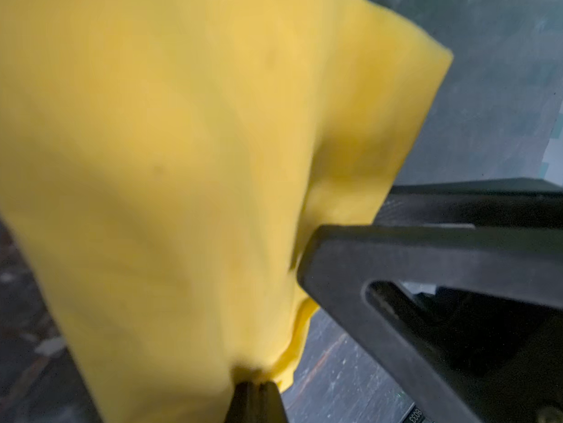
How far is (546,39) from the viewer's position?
0.839 feet

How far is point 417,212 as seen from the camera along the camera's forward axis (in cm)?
9.5

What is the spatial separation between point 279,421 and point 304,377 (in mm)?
58

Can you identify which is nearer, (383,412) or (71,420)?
(71,420)

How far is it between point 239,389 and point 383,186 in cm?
6.9

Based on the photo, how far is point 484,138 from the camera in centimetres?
21.2

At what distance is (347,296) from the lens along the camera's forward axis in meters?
0.074

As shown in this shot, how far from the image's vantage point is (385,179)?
95mm

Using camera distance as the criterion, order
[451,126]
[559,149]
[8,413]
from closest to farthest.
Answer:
[8,413] → [451,126] → [559,149]

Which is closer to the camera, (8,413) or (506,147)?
(8,413)

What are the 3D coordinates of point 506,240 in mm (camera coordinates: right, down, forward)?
(45, 6, 65)

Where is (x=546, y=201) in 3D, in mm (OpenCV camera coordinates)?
(75, -2, 94)

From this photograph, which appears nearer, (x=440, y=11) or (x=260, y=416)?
(x=260, y=416)

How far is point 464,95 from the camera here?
0.167 m

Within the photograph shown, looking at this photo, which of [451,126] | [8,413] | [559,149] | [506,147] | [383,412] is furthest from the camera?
[559,149]

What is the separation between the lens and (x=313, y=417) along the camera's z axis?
14.4 centimetres

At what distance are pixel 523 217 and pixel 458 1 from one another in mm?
88

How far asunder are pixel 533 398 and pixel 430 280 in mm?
37

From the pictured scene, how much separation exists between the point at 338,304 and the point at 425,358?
2.3 cm

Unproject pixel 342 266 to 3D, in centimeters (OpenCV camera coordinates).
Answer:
(1.4, 1.2, 7.2)

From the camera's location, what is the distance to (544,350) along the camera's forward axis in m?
0.075

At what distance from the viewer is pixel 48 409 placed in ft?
0.179

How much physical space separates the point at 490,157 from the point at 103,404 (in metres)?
0.268
